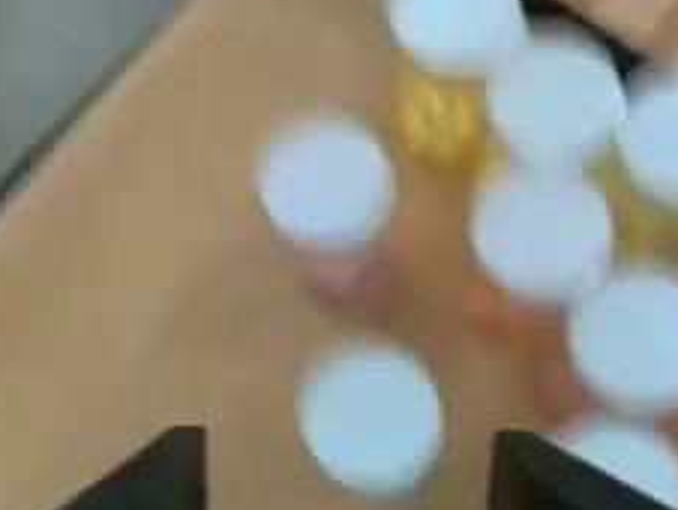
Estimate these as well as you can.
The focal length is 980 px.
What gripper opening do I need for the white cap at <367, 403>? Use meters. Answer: about 0.025 m
